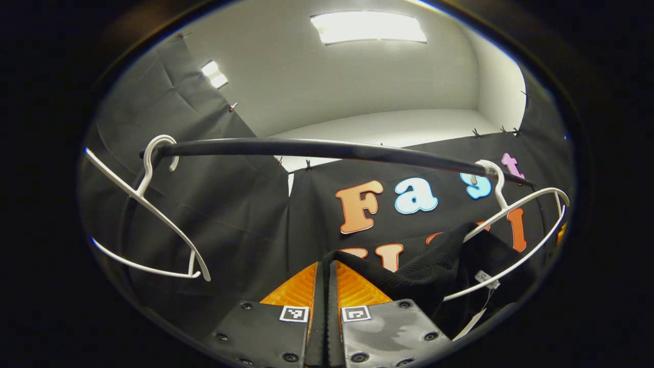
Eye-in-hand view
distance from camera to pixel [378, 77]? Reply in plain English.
Relative to the camera, pixel [378, 77] sits at a depth of 140.9 cm.
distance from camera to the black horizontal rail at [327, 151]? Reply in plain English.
Relative to the camera, the black horizontal rail at [327, 151] sits at a depth of 13.7 cm.
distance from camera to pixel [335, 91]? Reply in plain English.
Relative to the camera, pixel [335, 91] sits at a depth of 163.0 cm.
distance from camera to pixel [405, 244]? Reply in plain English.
Relative to the camera, pixel [405, 244] sits at a depth of 63.1 cm.
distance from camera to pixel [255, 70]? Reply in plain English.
Relative to the camera, pixel [255, 70] sits at a depth of 125.4 cm.
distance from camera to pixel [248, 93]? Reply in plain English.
Relative to the camera, pixel [248, 93] sits at a depth of 155.5 cm.
